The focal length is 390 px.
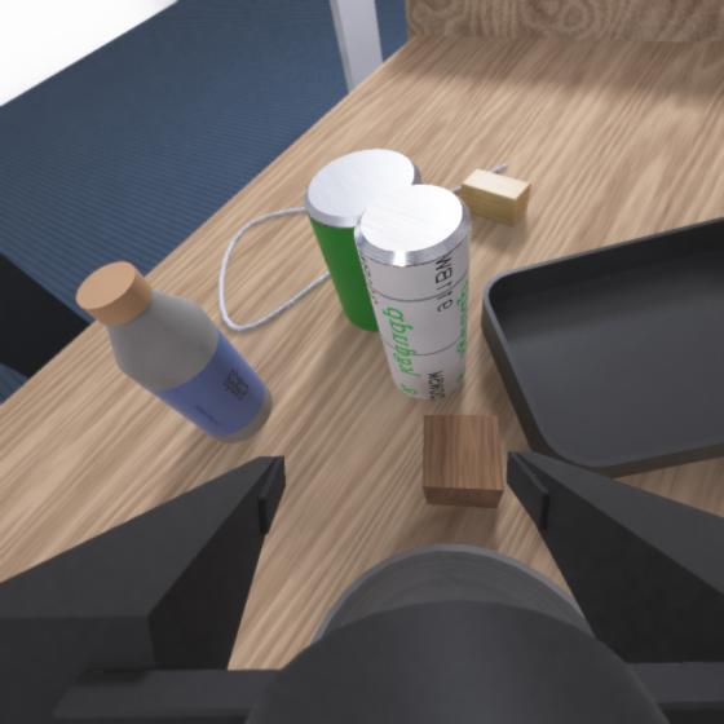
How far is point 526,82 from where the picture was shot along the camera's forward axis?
1.542 ft

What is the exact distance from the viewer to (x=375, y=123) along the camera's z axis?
1.606 feet

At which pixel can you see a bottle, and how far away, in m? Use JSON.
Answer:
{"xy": [177, 353], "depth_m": 0.206}

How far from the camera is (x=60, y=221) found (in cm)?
191.2

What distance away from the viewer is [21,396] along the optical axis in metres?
0.357

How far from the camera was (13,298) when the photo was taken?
105.7 cm

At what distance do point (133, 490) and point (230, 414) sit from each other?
101mm

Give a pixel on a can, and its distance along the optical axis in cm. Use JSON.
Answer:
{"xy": [419, 285], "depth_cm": 17.5}

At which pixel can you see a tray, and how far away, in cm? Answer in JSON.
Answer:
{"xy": [617, 351], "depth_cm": 26.1}

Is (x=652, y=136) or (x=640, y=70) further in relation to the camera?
(x=640, y=70)

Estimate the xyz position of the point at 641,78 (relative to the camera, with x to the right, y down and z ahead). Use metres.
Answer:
(0.305, -0.309, 0.427)

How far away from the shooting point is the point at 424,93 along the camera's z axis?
1.656ft

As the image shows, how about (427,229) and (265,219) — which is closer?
(427,229)

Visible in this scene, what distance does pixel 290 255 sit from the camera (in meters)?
0.387

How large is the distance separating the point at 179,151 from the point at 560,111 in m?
2.178

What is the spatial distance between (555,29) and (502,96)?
147 mm

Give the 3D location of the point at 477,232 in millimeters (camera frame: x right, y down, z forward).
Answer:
(104, -116, 352)

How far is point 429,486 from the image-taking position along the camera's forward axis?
0.203 metres

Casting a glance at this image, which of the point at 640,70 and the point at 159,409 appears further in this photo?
the point at 640,70

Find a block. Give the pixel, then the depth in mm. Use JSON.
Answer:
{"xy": [462, 460], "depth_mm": 206}

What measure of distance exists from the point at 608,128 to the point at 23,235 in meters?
2.454
